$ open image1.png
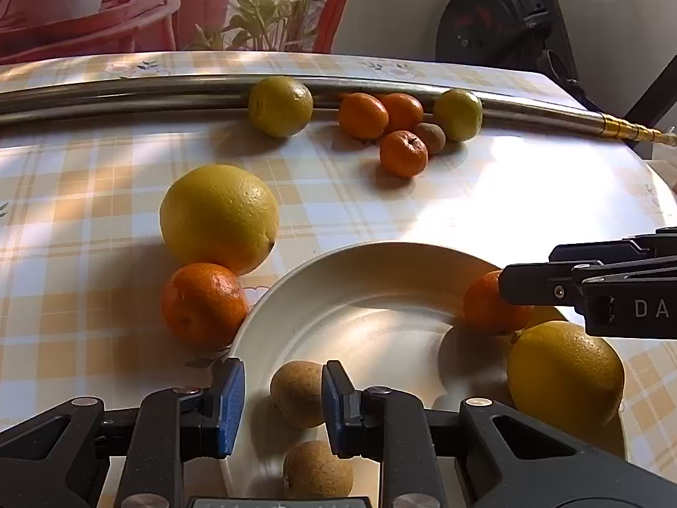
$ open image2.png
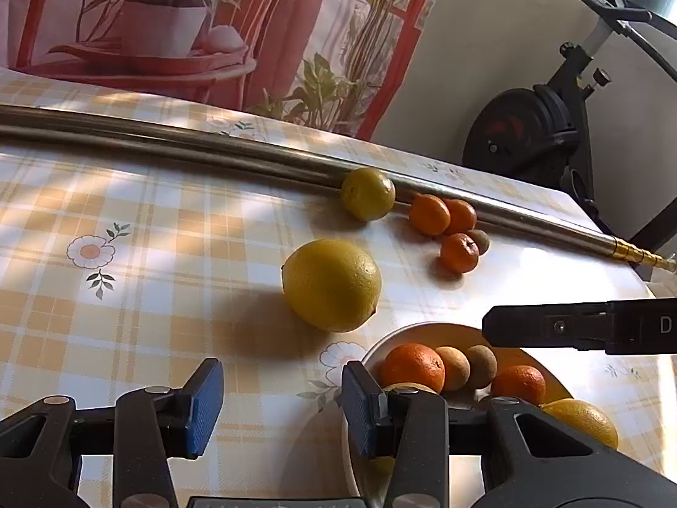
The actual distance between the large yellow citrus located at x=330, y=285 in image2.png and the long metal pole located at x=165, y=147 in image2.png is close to 20 cm.
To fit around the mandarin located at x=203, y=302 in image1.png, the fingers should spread 4 cm.
